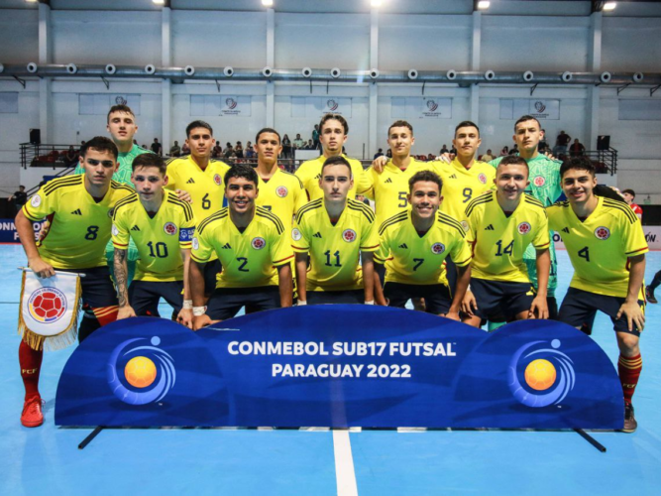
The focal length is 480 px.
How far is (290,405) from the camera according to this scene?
12.3ft

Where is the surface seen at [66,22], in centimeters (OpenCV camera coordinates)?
(-1401, -1198, 2531)

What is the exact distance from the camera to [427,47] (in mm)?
25750

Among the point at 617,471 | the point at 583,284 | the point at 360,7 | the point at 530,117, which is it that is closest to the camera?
the point at 617,471

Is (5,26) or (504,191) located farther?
(5,26)

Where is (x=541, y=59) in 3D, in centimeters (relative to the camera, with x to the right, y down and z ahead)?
(1139, -1019, 2601)

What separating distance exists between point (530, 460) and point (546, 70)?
26541 mm

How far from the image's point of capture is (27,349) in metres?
4.21

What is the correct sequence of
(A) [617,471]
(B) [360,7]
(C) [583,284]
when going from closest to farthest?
(A) [617,471], (C) [583,284], (B) [360,7]

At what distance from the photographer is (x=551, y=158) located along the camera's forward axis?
593 centimetres

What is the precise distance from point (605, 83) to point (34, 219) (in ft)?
92.2

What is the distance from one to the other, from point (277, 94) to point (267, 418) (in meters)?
24.0

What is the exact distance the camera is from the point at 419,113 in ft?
85.6

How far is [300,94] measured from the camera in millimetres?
25609

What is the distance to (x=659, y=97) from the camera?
2633 cm

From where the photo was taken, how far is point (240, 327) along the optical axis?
3.67 metres

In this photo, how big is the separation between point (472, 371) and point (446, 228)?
57.8 inches

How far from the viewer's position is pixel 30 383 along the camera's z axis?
4142mm

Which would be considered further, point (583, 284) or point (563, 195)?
point (563, 195)

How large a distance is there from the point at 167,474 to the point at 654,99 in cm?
3130

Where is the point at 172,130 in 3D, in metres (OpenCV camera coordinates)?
(-8.56, -6.38, 25.93)

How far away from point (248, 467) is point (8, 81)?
29.7 meters
